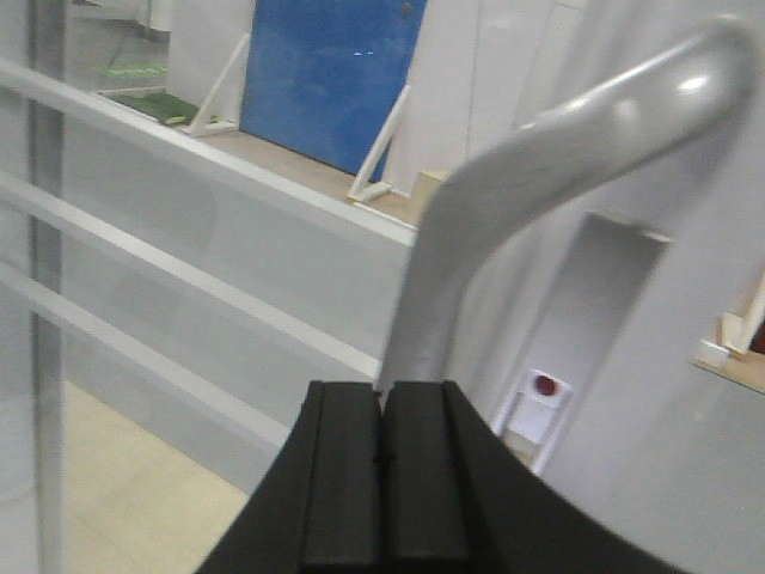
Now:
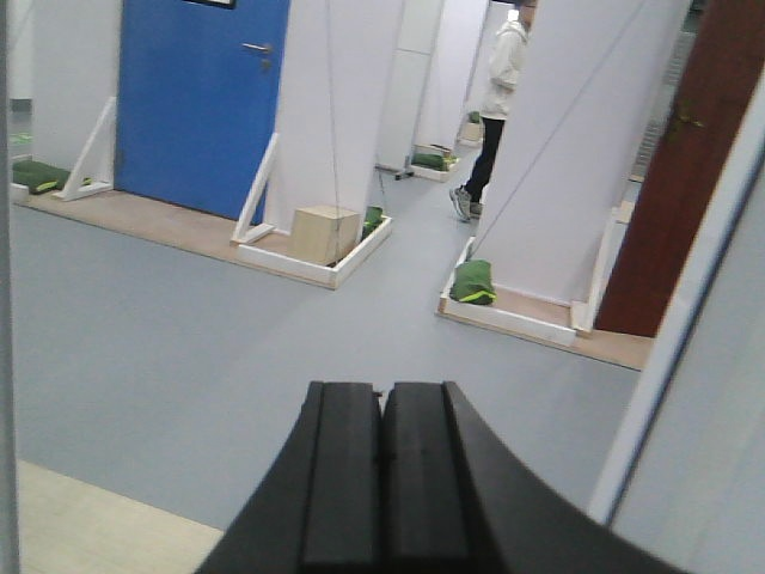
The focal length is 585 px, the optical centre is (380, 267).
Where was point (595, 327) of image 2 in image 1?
[748, 349]
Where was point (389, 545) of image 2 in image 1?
on the gripper
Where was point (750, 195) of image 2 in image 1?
out of view
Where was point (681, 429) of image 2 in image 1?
out of view
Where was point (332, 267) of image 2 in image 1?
hidden
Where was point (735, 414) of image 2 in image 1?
out of view
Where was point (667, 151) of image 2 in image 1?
out of view
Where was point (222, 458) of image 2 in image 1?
hidden
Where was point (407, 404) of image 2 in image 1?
on the gripper
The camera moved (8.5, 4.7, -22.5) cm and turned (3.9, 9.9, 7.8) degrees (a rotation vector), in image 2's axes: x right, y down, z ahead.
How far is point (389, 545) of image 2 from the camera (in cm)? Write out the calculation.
In image 1: it moves with the camera, so can't triangulate
Depth ≈ 7.6 cm
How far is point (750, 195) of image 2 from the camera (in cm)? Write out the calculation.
In image 1: out of view, so can't triangulate
Depth ≈ 37.8 cm
